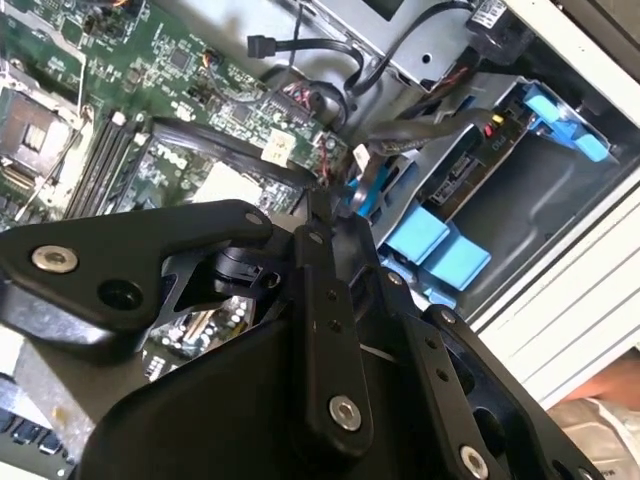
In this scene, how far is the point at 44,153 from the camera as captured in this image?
0.328 metres

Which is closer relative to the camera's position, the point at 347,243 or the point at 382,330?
the point at 382,330

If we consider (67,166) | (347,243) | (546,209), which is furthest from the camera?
(67,166)

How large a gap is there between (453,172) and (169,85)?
0.230 meters

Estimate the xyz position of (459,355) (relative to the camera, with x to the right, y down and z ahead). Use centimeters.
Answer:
(3.7, 3.1, 10.4)

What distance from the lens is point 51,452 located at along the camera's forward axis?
11.92 inches

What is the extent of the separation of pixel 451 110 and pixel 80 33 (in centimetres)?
27.3

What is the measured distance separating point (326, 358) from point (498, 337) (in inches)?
16.27

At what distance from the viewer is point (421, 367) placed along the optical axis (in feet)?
0.266

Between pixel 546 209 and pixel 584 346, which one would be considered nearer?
pixel 546 209

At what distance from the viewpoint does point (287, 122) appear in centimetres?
31.5

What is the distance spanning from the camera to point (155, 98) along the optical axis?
31.0cm

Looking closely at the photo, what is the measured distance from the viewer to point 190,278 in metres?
0.100

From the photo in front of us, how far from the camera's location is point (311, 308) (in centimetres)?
8.4

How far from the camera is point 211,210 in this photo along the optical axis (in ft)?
0.337

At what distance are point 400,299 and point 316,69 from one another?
0.806ft

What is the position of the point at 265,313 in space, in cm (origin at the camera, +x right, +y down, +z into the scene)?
(-1.5, 2.1, 11.0)
